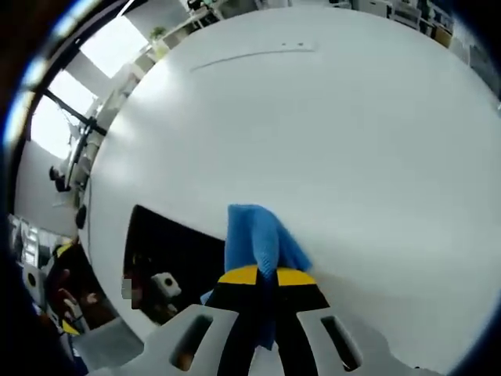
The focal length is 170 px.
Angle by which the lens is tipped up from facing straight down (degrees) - 27 degrees
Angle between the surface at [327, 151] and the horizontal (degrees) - 0 degrees
